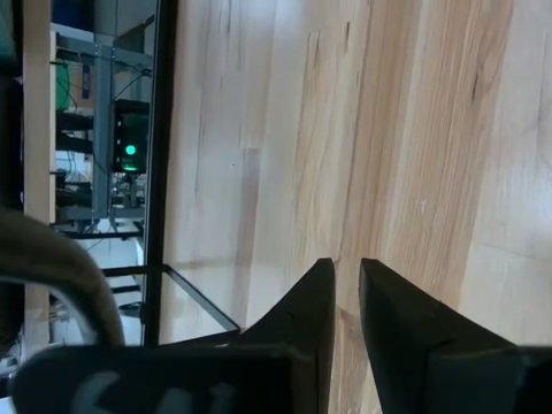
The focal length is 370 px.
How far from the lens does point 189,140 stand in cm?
42.8

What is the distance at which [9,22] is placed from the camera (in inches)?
8.19

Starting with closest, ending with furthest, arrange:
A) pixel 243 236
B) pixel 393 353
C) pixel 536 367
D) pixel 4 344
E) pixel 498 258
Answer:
pixel 536 367, pixel 393 353, pixel 498 258, pixel 4 344, pixel 243 236

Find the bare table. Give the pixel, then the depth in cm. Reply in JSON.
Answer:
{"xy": [484, 173], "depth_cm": 14.4}

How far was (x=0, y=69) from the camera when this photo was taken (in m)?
0.22

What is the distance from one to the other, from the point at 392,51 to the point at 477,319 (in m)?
0.13

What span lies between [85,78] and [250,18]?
3.12 m

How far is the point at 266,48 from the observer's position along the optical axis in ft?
0.94

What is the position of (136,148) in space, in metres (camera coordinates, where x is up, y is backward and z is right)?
(0.418, -2.804, -0.998)

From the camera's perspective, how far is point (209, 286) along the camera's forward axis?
15.18 inches

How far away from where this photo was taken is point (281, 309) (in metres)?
0.07

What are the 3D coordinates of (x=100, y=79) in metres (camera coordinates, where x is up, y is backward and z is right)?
(0.935, -2.881, -1.280)

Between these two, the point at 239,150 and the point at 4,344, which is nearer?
the point at 4,344

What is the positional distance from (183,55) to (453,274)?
395mm

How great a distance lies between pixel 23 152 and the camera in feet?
0.76

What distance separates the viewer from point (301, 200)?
0.823 feet

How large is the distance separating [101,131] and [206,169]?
270.6 cm

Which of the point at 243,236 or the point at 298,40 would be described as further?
the point at 243,236
